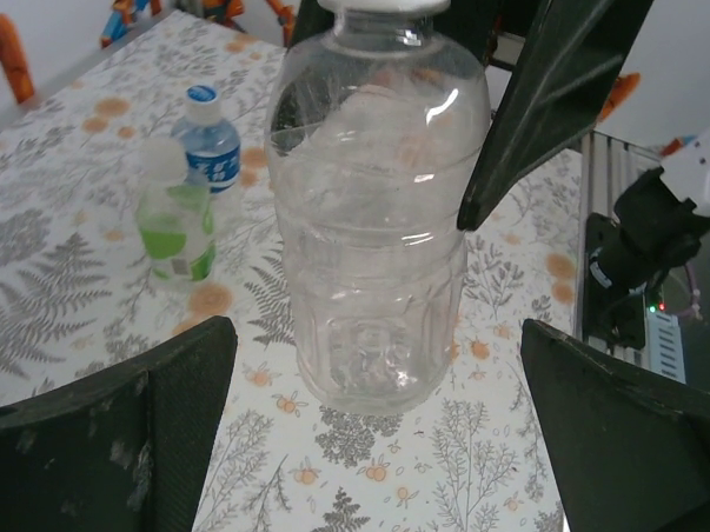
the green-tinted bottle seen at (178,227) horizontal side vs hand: left
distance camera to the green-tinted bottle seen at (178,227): 376mm
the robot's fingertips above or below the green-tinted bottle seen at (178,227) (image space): below
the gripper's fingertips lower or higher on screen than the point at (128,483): higher
